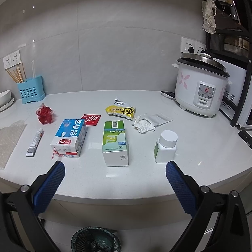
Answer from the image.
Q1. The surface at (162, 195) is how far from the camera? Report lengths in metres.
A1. 0.202 metres.

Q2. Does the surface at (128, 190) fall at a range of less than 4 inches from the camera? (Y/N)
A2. N.

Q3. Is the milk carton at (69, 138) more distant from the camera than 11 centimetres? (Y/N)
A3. Y.

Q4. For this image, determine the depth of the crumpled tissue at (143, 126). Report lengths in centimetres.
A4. 35.5 centimetres.

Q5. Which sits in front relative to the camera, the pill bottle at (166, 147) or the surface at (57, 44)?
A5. The pill bottle at (166, 147).

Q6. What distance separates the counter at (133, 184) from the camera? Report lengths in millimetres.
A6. 222 millimetres.

